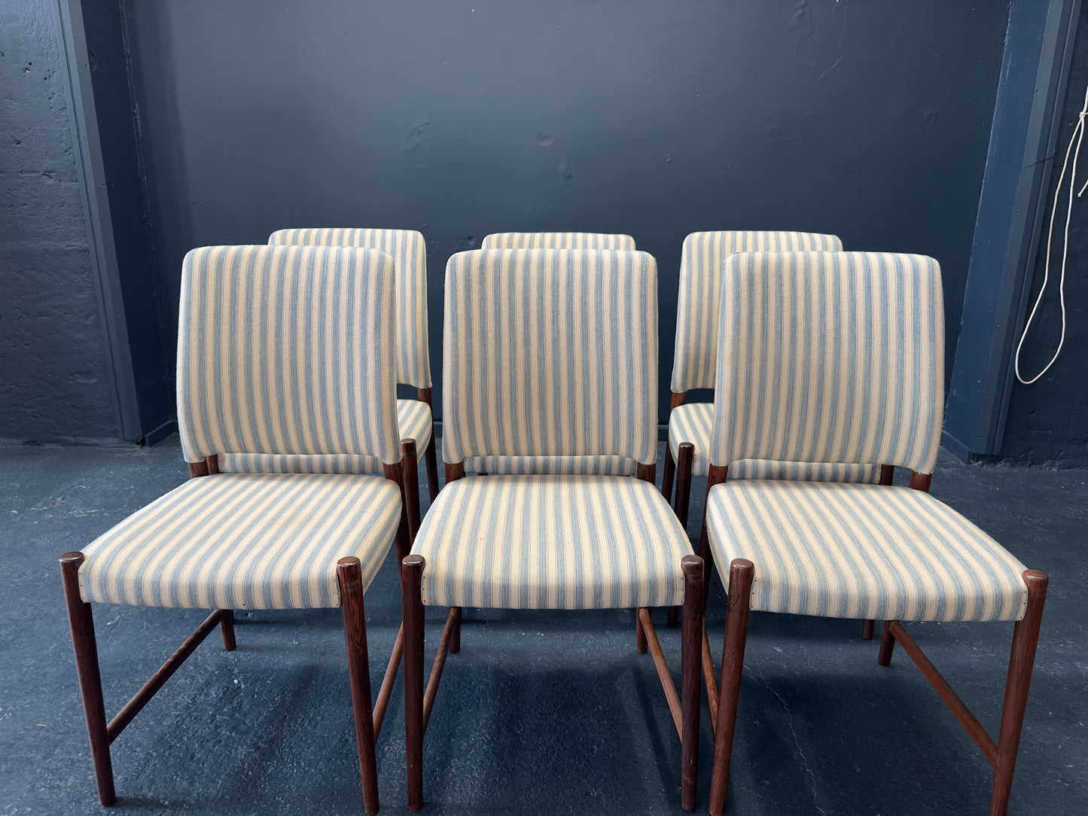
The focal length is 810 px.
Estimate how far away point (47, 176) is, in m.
2.73
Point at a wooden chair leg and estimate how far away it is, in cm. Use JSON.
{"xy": [87, 674], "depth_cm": 128.9}
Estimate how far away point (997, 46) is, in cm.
271.3
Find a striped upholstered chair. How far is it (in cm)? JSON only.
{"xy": [705, 363], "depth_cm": 208.6}
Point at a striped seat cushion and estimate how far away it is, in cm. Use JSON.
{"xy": [862, 552], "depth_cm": 130.9}
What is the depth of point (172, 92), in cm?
286.0
